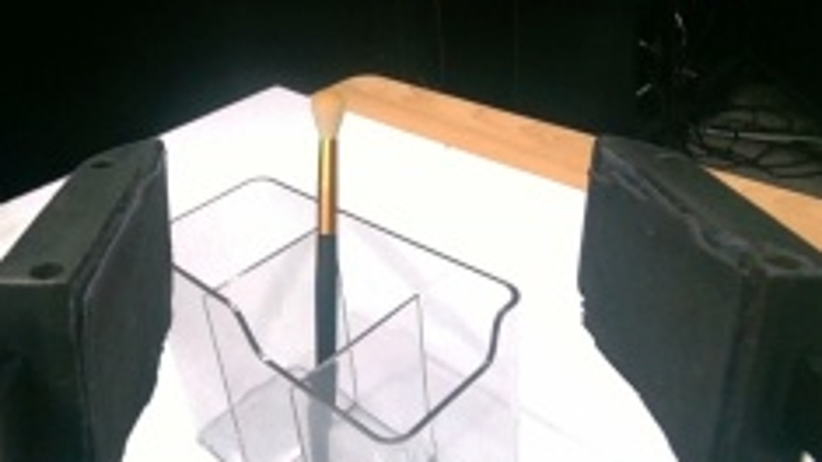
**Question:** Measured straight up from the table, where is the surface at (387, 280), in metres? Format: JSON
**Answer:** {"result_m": 0.083}

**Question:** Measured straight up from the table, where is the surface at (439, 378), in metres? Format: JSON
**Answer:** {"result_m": 0.050}

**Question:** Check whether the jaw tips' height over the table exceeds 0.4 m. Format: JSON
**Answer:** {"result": false}

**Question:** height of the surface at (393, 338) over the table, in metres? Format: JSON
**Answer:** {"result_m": 0.074}

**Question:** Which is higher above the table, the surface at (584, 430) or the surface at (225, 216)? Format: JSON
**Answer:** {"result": "surface at (225, 216)"}

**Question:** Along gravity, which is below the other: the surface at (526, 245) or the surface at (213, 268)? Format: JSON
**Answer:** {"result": "surface at (526, 245)"}

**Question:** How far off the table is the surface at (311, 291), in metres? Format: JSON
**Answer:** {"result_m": 0.072}

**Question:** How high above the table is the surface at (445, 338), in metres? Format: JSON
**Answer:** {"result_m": 0.070}

